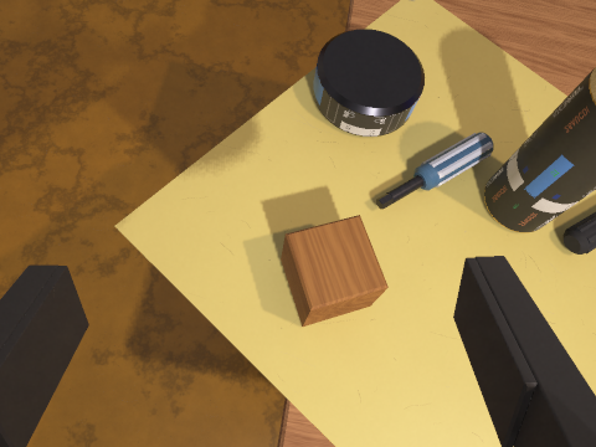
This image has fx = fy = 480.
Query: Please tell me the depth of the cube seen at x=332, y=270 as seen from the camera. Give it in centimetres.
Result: 28 centimetres
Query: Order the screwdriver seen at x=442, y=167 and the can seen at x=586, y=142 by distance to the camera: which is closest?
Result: the can
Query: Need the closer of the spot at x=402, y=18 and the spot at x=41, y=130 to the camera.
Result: the spot at x=402, y=18
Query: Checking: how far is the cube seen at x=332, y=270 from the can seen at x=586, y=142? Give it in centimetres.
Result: 16 centimetres
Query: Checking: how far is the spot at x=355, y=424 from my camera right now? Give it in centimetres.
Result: 29 centimetres
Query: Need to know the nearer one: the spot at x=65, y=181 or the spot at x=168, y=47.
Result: the spot at x=65, y=181
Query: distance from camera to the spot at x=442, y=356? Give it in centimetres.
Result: 32 centimetres
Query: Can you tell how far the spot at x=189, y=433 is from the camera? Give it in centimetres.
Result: 97 centimetres
